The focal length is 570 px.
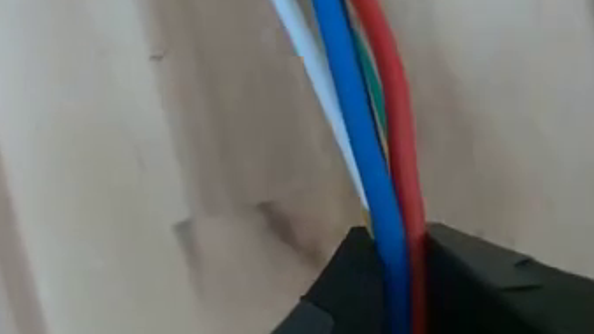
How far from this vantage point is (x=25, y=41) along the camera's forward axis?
15.2 centimetres

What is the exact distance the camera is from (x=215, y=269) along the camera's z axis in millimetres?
145

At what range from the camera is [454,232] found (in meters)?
0.093

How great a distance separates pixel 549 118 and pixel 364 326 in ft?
0.261

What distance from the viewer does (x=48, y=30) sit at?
5.92 inches

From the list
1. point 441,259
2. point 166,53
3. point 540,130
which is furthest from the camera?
point 166,53

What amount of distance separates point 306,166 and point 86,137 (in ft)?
0.193

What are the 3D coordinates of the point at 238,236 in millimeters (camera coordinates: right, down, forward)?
(-14, 17, 142)

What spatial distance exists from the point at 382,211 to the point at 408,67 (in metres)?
0.046

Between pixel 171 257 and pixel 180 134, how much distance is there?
0.031m

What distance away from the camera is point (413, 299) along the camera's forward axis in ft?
0.301

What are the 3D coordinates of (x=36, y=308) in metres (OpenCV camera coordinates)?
(-0.070, 0.038, 0.160)

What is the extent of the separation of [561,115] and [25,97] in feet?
0.438

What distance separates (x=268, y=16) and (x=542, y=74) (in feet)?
0.209

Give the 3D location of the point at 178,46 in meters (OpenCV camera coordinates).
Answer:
(-0.029, -0.030, 0.141)

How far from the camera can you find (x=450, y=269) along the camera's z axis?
79mm

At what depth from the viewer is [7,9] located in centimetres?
15.3

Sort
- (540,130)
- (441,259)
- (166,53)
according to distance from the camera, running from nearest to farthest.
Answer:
(441,259)
(540,130)
(166,53)

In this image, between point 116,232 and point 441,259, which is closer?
point 441,259

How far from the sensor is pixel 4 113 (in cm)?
15.6

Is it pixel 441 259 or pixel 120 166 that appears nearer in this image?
pixel 441 259

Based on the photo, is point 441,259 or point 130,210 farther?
point 130,210

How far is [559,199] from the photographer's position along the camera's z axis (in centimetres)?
12.2
